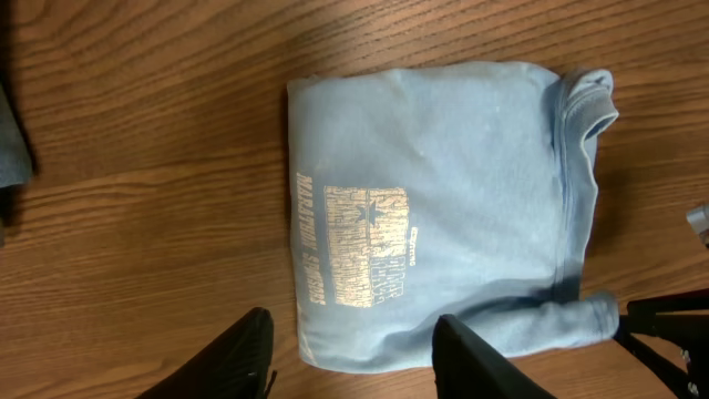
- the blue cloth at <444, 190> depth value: 226 millimetres
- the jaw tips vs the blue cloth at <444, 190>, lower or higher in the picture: lower
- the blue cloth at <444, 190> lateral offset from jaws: right: 56 millimetres
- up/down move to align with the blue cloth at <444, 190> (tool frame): down: 21 millimetres
